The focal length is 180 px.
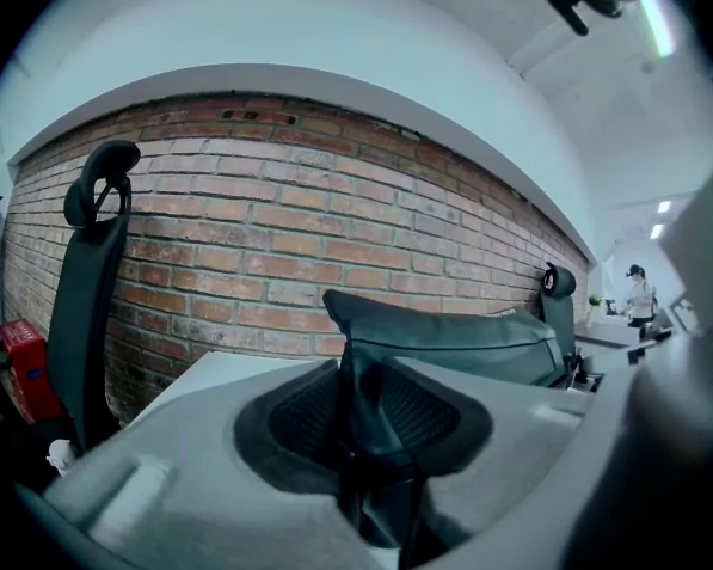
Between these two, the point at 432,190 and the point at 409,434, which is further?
the point at 432,190

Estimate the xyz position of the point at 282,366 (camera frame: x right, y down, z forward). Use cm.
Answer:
(-17.0, 18.8, 38.3)

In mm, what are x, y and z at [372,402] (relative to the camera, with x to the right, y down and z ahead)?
(9, 72, 101)

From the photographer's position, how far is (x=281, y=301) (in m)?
0.398

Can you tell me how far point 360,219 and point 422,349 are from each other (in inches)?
15.18

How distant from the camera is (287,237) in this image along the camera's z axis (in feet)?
1.294

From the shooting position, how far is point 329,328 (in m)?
0.430

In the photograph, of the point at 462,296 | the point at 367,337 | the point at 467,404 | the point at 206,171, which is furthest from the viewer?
the point at 462,296

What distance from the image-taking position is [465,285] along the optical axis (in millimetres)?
543

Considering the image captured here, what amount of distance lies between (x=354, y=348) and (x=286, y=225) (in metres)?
0.372

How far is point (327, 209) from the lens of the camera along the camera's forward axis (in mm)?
416

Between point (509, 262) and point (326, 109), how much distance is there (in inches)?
34.44

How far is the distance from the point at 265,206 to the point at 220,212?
4.41 inches

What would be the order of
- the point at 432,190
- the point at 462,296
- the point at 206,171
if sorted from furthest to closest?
the point at 462,296 → the point at 432,190 → the point at 206,171

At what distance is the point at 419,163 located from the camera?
0.477 m

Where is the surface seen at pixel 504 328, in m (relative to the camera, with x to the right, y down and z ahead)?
(0.163, 0.050, 0.163)

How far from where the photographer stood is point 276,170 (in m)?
0.376

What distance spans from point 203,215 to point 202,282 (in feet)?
0.519

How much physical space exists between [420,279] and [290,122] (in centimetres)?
57.4

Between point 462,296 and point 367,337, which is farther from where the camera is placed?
point 462,296

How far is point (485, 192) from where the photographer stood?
22.13 inches

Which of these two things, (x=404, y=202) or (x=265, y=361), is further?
(x=404, y=202)

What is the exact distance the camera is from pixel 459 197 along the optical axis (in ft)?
1.718
